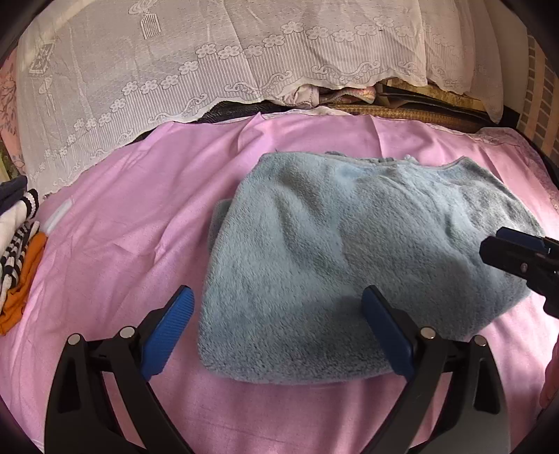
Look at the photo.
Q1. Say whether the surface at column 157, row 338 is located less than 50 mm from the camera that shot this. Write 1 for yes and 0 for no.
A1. 0

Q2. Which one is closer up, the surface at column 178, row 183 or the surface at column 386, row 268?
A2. The surface at column 386, row 268 is closer.

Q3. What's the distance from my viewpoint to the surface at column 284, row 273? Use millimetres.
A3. About 134 mm.

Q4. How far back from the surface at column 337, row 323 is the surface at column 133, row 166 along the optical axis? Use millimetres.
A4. Approximately 225 mm.

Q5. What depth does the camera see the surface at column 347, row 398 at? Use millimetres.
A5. That's 92 mm.

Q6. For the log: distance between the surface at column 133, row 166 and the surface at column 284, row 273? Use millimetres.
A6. Straight line: 371 mm.

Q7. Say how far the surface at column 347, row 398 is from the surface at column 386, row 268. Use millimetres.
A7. I'd say 86 mm.

